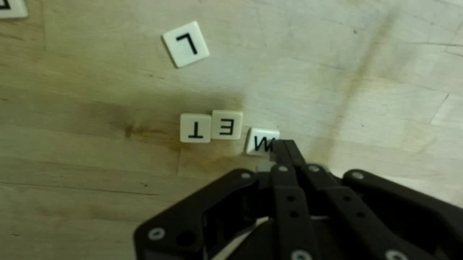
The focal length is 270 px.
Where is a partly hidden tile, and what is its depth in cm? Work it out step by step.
Pixel: (195, 122)
Edges: (180, 127), (210, 128)
Span in the image = sqrt((210 - 180)**2 + (128 - 127)**2) = 30 px
Real span ~ 1.8 cm
Distance = focal length * real span / span in the image = 270 * 1.8 / 30 = 16.2 cm
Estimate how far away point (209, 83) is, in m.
0.153
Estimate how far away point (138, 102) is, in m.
0.154
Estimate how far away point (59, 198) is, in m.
0.181
